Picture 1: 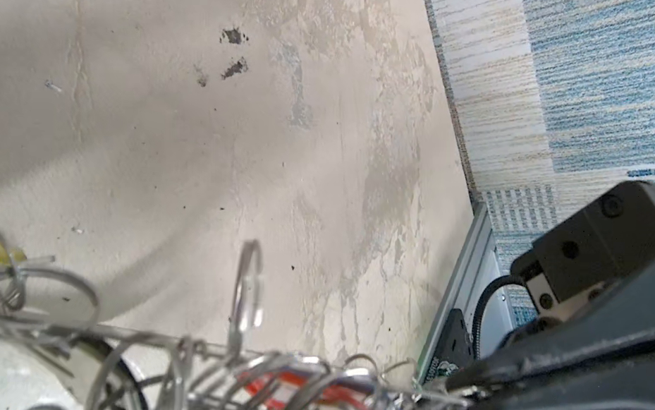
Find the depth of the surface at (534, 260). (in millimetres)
188 millimetres
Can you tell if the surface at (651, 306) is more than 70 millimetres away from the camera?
Yes
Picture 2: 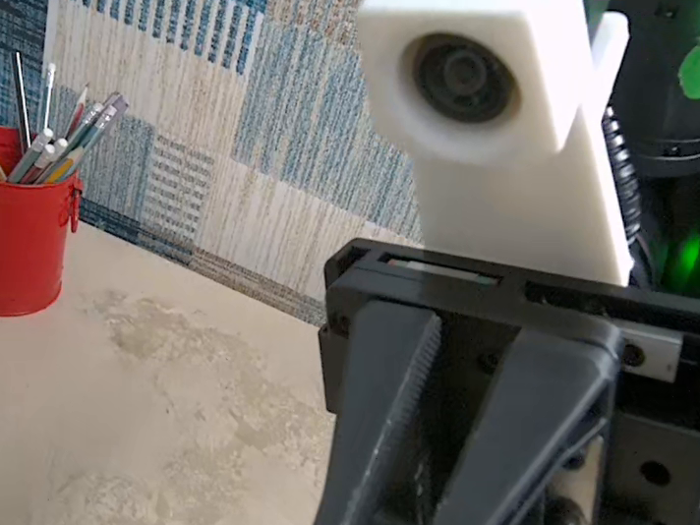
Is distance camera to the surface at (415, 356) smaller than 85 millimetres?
No
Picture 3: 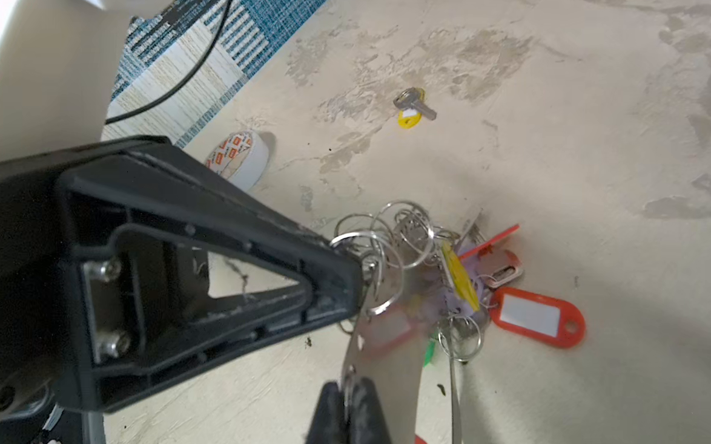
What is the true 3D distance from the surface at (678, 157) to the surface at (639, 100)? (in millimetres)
50 millimetres
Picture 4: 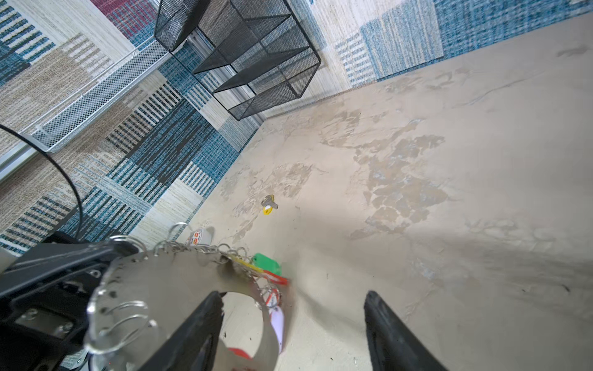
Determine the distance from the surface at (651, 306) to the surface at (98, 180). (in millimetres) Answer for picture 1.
199 millimetres
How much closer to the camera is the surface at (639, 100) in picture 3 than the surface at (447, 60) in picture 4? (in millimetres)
92 millimetres
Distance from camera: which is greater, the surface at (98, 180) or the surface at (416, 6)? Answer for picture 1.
The surface at (416, 6)
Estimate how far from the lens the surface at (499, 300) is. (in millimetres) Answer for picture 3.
245 millimetres
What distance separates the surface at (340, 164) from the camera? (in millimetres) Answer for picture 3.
391 millimetres
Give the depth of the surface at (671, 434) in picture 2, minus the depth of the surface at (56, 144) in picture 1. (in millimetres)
-35 millimetres
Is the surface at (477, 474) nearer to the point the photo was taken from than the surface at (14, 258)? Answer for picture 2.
Yes
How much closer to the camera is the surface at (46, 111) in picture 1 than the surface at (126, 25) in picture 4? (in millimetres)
418 millimetres
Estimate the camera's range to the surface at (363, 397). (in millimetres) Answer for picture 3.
89 millimetres
